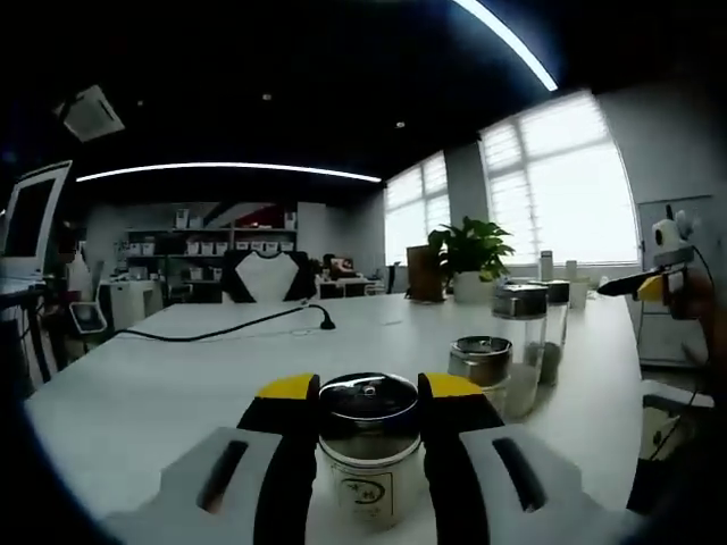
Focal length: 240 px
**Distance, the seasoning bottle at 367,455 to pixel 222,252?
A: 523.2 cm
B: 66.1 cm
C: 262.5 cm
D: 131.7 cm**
A

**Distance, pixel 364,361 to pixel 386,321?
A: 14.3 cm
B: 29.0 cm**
B

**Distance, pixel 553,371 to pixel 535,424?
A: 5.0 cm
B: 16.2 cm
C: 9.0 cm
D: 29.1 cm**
C

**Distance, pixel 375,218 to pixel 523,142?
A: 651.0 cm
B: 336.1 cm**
B

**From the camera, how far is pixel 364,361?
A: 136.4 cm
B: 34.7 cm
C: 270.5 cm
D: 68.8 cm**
B

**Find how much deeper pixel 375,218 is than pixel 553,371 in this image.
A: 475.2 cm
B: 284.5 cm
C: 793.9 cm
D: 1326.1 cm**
A

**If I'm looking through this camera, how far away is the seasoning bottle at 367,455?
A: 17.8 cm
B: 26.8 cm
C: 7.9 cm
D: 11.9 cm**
C

